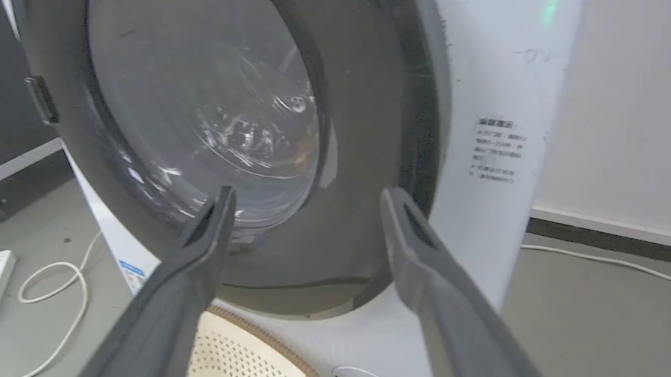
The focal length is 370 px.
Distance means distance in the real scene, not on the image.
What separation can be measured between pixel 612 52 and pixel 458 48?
591mm

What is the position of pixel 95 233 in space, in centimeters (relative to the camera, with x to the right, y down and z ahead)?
(-65.9, 12.4, 94.8)

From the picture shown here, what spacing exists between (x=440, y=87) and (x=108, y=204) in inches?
18.25

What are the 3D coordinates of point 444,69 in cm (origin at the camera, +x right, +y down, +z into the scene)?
(6.8, -7.5, 23.6)

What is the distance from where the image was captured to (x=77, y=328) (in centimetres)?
69.6

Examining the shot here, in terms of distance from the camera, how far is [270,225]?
384 mm

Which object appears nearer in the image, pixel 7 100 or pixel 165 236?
pixel 165 236

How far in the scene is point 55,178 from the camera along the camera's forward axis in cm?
120.8

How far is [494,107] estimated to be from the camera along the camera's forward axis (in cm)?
25.0

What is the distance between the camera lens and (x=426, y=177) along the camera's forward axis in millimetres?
248

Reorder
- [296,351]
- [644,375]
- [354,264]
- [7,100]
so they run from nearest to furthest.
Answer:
[354,264] → [296,351] → [644,375] → [7,100]

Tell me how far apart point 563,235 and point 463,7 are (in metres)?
0.786

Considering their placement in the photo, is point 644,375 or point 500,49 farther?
point 644,375

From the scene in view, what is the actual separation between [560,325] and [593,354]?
0.063 m

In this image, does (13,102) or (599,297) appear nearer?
(599,297)

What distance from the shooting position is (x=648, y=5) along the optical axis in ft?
1.980

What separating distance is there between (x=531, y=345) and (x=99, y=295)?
864 mm

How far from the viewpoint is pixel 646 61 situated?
0.643 metres

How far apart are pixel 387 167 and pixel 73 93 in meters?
0.403

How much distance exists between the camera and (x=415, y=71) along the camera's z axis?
0.217 meters

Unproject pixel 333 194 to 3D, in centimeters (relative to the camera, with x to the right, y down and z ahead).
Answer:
(-0.2, 0.5, 29.9)

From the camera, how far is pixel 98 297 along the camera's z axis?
76.1 centimetres

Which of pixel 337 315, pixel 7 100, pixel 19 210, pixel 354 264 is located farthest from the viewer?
pixel 19 210
